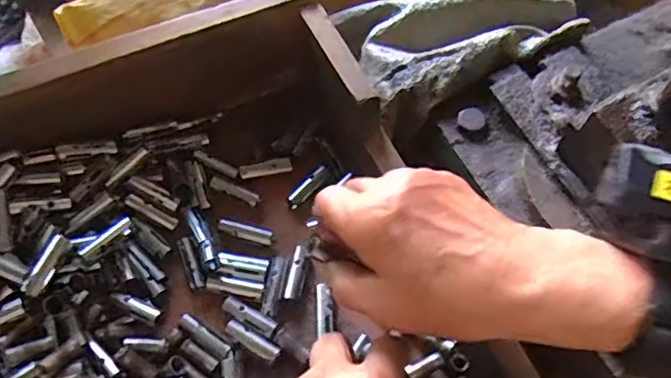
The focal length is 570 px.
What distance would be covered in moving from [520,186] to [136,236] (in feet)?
0.848

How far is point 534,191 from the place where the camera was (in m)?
0.374

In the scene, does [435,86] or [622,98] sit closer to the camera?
[622,98]

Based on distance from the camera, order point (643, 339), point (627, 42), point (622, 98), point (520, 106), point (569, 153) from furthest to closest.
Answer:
point (627, 42) → point (520, 106) → point (569, 153) → point (622, 98) → point (643, 339)

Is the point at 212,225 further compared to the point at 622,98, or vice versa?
the point at 212,225

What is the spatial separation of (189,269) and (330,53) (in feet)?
0.553

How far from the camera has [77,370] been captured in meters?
0.318

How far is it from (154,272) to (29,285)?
0.072 m

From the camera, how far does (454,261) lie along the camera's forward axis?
10.10 inches

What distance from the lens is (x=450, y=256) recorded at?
258mm

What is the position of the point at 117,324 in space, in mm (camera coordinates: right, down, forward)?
(-133, 82, 349)

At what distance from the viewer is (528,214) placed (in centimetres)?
37.3

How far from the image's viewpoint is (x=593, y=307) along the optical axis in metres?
0.242

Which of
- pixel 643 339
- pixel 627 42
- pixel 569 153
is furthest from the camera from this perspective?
pixel 627 42

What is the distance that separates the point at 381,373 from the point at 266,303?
0.115 m

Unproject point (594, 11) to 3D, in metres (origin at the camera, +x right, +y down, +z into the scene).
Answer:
(0.348, -0.238, 0.770)

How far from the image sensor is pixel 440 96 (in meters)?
0.407

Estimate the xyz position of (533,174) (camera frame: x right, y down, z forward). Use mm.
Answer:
(130, -10, 377)

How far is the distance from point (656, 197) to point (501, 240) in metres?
0.065

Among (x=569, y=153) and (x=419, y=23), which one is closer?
(x=569, y=153)

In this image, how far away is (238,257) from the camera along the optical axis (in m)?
0.378

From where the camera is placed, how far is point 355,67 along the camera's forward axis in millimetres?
372

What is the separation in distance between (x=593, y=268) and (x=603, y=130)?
10.0cm
